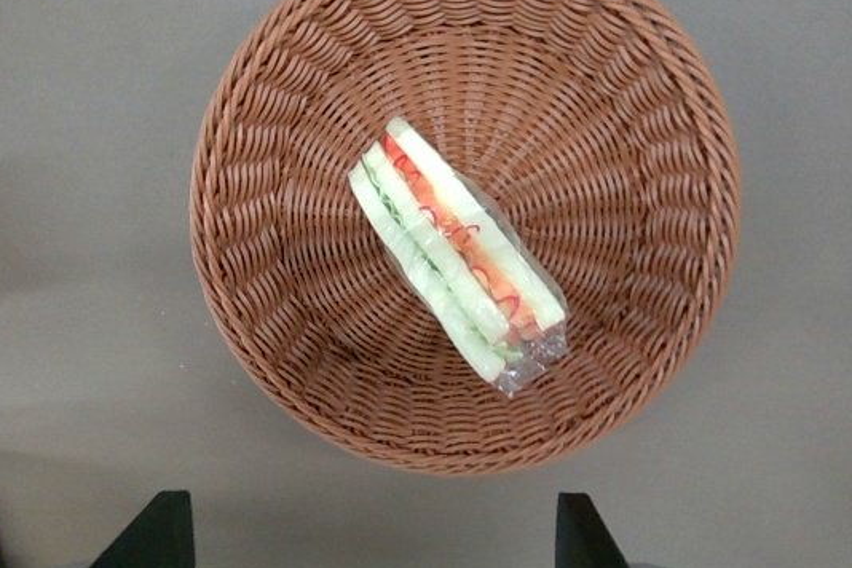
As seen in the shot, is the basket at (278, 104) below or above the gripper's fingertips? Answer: In the shot, the basket at (278, 104) is above the gripper's fingertips.
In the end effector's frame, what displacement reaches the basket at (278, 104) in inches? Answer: It needs 2.6 inches to the left, 5.1 inches up and 7.8 inches forward.
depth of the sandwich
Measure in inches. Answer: The depth is 11.5 inches.
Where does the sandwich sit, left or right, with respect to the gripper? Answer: Pretty sure it's right.
